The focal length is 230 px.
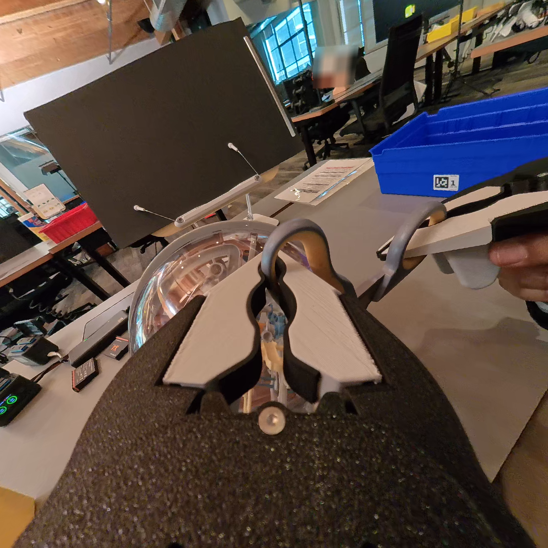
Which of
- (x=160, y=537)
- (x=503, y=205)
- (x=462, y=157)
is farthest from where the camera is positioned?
(x=462, y=157)

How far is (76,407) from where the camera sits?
382mm

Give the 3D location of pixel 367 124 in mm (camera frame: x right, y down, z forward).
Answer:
(820, -1311, 2010)

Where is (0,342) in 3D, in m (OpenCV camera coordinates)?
(-3.049, 0.766, 2.565)

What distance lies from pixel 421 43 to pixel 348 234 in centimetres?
506.1

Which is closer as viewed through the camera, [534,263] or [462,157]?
[534,263]

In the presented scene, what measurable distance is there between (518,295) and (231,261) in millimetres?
235

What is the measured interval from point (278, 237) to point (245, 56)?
0.586 m

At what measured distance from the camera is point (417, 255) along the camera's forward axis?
0.547ft

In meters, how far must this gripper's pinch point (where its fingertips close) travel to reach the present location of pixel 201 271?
0.065

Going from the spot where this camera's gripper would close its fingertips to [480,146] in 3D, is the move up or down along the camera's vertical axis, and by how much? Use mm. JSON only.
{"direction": "up", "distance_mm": 177}

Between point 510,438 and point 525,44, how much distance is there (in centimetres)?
181.5

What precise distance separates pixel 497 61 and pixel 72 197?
746.4 centimetres

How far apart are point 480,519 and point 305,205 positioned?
2.157 ft

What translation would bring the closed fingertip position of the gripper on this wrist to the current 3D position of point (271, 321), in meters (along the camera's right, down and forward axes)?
(-0.002, 0.048, 0.008)

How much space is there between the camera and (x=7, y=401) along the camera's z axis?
41.3 cm

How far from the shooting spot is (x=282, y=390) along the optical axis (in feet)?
0.498

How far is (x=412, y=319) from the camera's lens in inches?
11.18

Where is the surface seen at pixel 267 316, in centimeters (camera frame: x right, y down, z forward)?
(-0.4, 3.0, 16.1)

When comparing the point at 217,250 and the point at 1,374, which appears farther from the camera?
the point at 1,374

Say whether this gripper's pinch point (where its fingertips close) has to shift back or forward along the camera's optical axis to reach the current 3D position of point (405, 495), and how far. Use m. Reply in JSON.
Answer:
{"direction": "back", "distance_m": 0.111}

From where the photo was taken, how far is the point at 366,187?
0.590 m

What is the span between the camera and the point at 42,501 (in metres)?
0.282

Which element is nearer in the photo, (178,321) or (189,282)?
(178,321)

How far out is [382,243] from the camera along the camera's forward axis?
1.342 feet

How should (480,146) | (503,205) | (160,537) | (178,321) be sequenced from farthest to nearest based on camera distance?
(480,146)
(503,205)
(178,321)
(160,537)

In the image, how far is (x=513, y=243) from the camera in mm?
151
